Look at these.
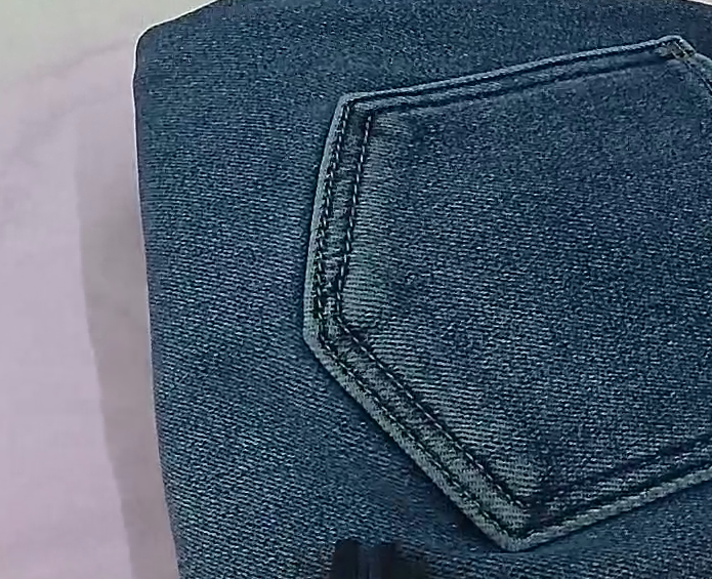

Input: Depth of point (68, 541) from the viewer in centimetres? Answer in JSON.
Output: {"estimate_cm": 19.6}
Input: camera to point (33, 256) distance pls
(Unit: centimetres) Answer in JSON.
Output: {"estimate_cm": 24.5}
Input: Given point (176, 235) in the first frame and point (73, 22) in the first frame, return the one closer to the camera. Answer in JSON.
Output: {"estimate": "point (176, 235) in the first frame"}
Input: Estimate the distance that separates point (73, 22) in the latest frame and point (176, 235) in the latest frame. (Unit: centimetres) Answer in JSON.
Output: {"estimate_cm": 17.5}
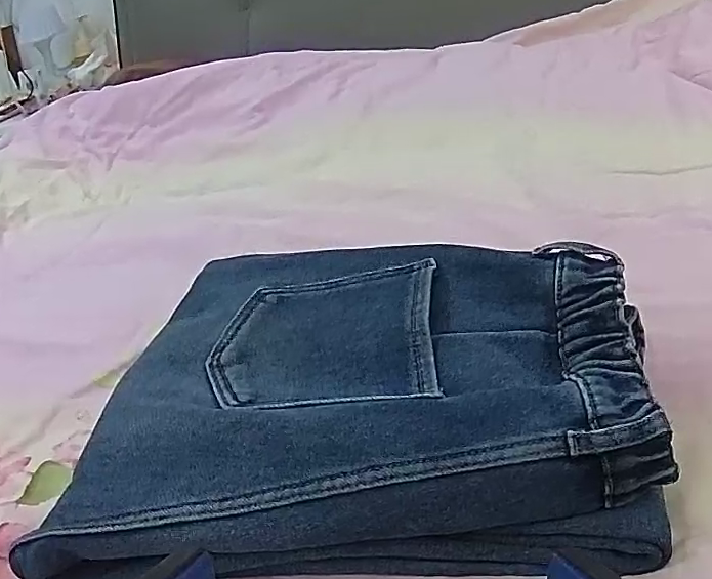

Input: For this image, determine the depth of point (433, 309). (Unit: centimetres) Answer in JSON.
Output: {"estimate_cm": 51.4}
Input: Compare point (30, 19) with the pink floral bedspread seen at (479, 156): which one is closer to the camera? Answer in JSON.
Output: {"estimate": "pink floral bedspread seen at (479, 156)"}
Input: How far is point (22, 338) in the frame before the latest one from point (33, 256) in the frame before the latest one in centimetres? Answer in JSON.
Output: {"estimate_cm": 3.1}
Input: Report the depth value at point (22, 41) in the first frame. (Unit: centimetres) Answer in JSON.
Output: {"estimate_cm": 30.5}
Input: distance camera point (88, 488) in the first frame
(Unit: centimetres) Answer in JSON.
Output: {"estimate_cm": 20.5}
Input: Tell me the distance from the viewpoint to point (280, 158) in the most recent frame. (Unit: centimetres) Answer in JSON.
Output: {"estimate_cm": 79.3}
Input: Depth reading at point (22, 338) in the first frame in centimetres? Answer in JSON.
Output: {"estimate_cm": 22.9}
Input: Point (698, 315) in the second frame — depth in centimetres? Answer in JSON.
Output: {"estimate_cm": 49.1}
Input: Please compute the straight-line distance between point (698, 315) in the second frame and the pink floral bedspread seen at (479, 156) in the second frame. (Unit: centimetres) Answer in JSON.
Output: {"estimate_cm": 30.6}
